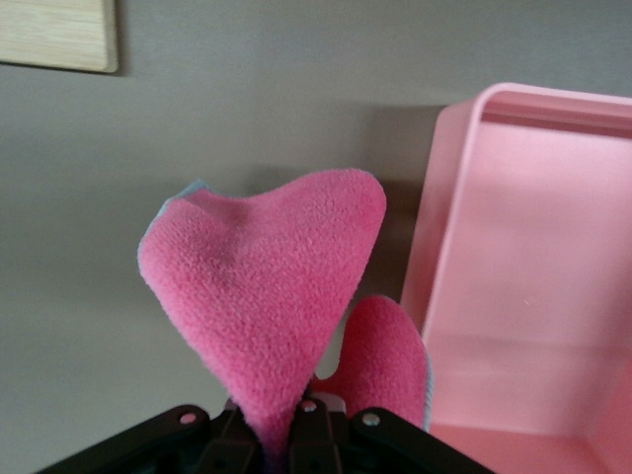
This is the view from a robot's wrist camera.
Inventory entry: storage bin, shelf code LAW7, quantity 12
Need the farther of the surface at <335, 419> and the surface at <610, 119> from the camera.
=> the surface at <610, 119>
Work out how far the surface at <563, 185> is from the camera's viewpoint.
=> 0.305 m
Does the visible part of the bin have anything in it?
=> No, the part of the bin in view is empty.
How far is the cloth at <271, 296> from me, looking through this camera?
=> 0.132 m
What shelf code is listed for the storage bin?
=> The shelf code listed is LAW7.
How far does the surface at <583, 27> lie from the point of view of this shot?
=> 0.270 m
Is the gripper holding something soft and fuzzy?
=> Yes, it is.
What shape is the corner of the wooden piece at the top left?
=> The corner is slightly rounded.
